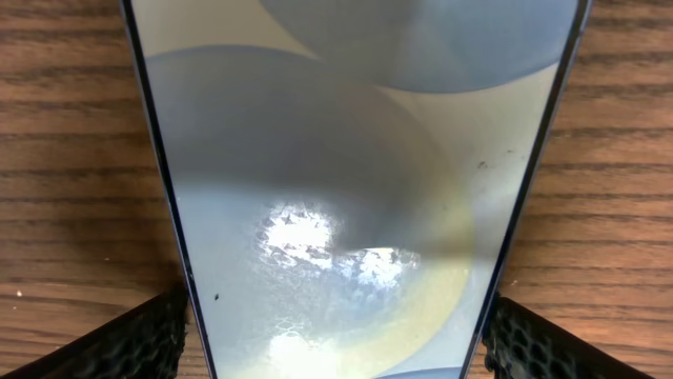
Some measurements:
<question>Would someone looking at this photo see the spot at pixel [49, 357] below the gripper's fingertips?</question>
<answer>yes</answer>
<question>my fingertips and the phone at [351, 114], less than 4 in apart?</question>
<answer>yes</answer>
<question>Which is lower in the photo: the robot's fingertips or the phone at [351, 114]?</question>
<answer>the robot's fingertips</answer>
